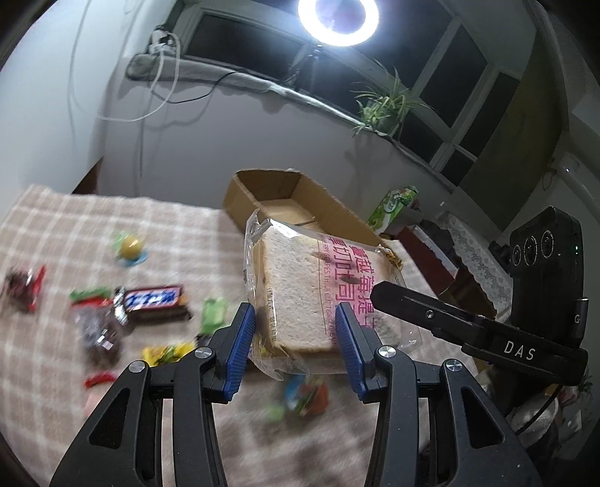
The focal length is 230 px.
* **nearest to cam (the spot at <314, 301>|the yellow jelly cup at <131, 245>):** the spot at <314, 301>
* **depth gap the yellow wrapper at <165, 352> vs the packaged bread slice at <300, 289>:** 0.035m
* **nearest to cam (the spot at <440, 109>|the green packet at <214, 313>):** the green packet at <214, 313>
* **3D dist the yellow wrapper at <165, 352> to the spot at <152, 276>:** 0.089m
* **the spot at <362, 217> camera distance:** 1.016m
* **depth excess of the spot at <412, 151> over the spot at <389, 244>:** 1.191m
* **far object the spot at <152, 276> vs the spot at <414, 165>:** the spot at <414, 165>
